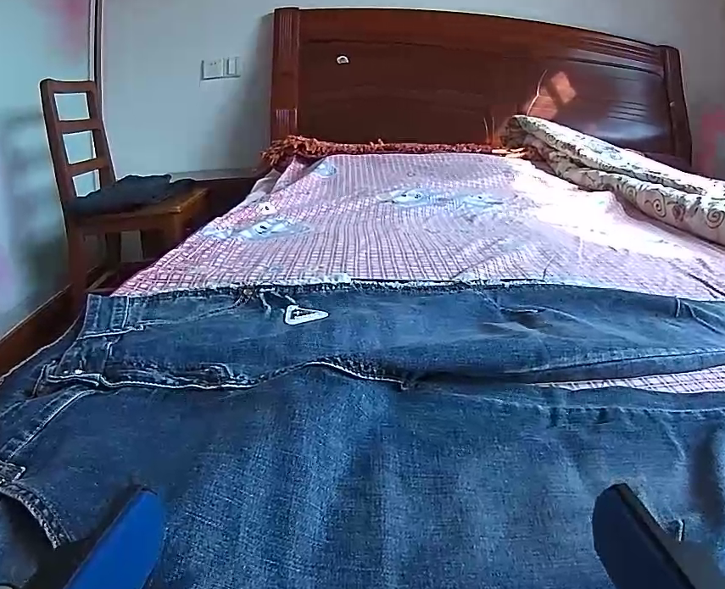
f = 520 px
Range to the headboard seen at (462, 75)? A rough figure will do. -> 1.85 metres
From where this photo was taken, how far away is the surface at (323, 531)? A rough figure will do. -> 0.21 metres
The surface at (515, 499) vs the surface at (20, 275), which is nearer the lens? -> the surface at (515, 499)
how far past the surface at (252, 518) is the surface at (269, 420), depth-wise
A rough figure will do. -> 0.05 metres
Does the jeans seen at (420, 482) or the surface at (278, 127) sit farther from the camera? -> the surface at (278, 127)
Guess how far the surface at (73, 414) is from the lens. A rough figure will do. -> 0.26 metres
Distance of the headboard seen at (462, 75) relative to the jeans seen at (420, 482)? A rough figure will do. -> 1.89 metres
